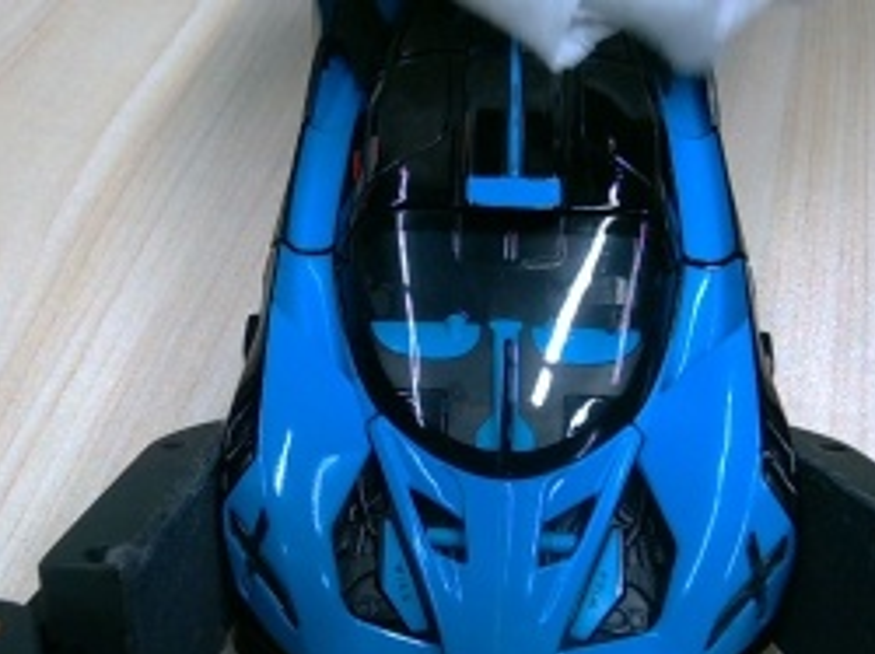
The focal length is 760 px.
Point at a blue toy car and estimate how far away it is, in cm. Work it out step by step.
Location: (509, 477)
Opposite edges: (250, 357), (787, 455)
Size in the image = sqrt((787 - 250)^2 + (455 - 357)^2) = 546 px
Actual size: about 5.9 cm
Distance = focal length * actual size / size in the image = 760 * 5.9 / 546 = 8.2 cm
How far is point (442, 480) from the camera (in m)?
0.078
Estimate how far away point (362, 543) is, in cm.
7.8
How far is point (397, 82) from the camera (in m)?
0.095
